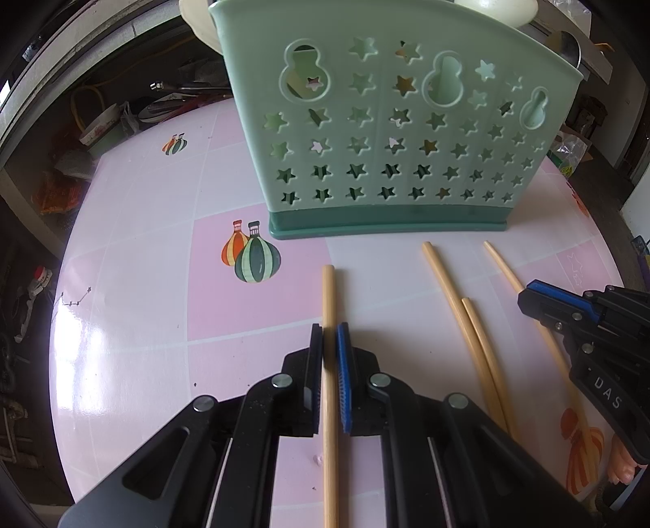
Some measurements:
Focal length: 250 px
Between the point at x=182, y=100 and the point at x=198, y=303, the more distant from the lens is the point at x=182, y=100.
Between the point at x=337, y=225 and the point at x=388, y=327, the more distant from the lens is the point at x=337, y=225.
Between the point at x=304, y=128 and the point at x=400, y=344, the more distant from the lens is the point at x=400, y=344.
